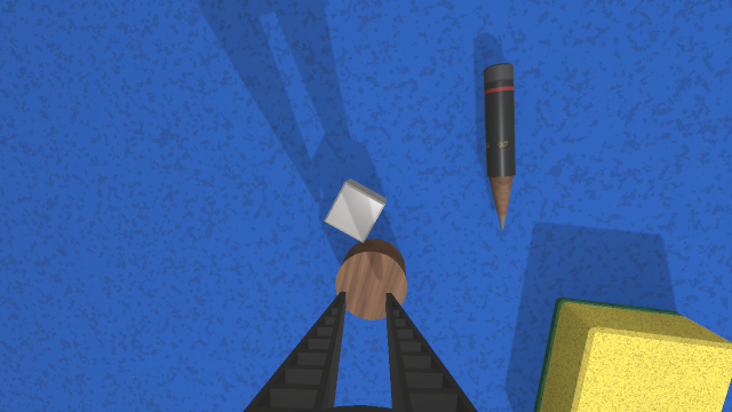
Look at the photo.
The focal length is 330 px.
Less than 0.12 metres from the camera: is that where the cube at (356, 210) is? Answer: no
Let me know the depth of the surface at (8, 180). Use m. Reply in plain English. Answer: About 0.228 metres from the camera.
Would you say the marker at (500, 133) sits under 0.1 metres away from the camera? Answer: no
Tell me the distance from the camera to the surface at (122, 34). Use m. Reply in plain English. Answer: 0.206 metres, roughly.
